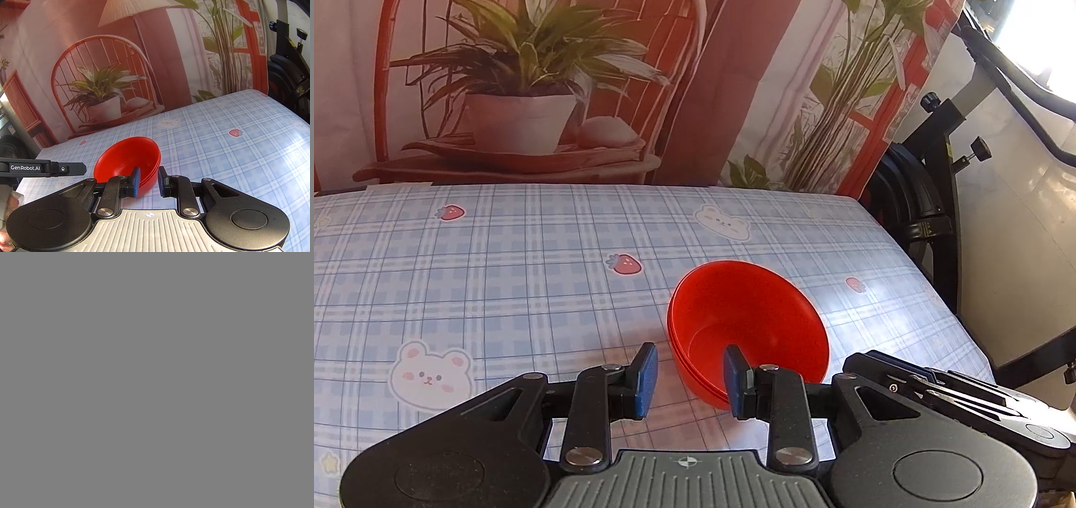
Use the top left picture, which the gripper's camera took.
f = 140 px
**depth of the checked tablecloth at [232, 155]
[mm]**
230

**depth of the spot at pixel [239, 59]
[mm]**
421

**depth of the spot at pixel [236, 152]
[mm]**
231

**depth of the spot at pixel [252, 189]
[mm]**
167

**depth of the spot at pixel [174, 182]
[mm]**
92

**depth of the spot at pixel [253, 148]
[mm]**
220

